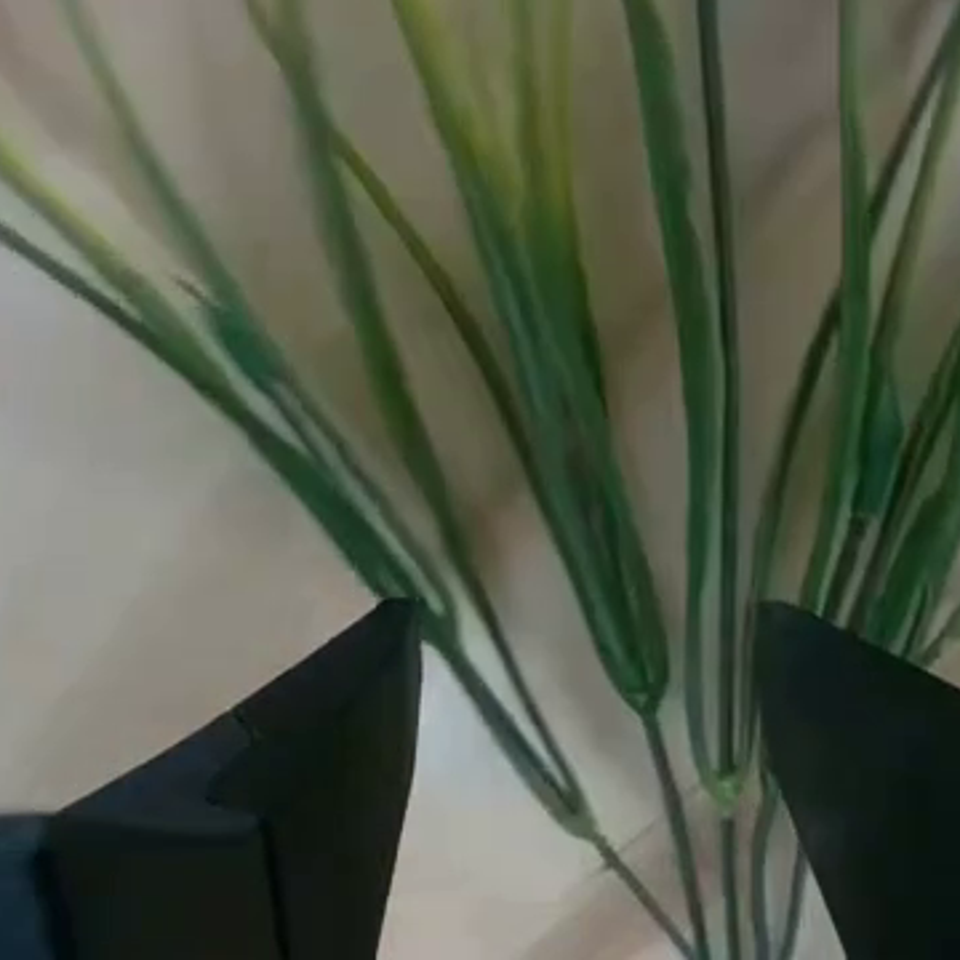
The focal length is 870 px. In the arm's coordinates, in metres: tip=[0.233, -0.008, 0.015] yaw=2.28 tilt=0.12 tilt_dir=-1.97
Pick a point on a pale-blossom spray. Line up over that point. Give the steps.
Pale-blossom spray: at (532, 401)
Where the gripper would land: (585, 565)
Error right in the image ≈ -0.008 m
Error up in the image ≈ 0.027 m
Image right, in the arm's axes = (cos(yaw), sin(yaw)) = (cos(2.28), sin(2.28)) = (-0.651, 0.759)
Image up, in the arm's axes = (-sin(yaw), cos(yaw)) = (-0.759, -0.651)
Move = error right · image right + error up · image up = -0.008 · (-0.651, 0.759) + 0.027 · (-0.759, -0.651) = (-0.015, -0.024) m
Target = tip + move = (0.233, -0.008) + (-0.015, -0.024) = (0.218, -0.032) m
Length of the move = √((-0.015)² + (-0.024)²) = 0.028 m
Lined up before moving (within 0.02 m)? 0.028 ≥ 0.02, so no
